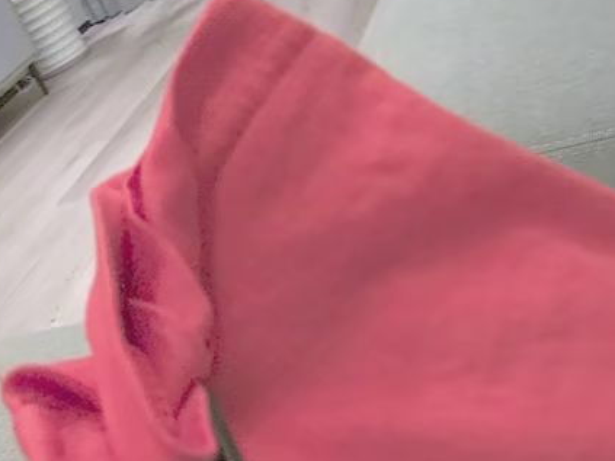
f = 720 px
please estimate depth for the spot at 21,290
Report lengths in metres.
about 1.40m
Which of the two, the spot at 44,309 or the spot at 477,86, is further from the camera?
the spot at 44,309
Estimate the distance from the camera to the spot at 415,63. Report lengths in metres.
about 0.57m
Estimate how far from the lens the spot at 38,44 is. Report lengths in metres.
about 3.08m
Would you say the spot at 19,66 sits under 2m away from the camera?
no
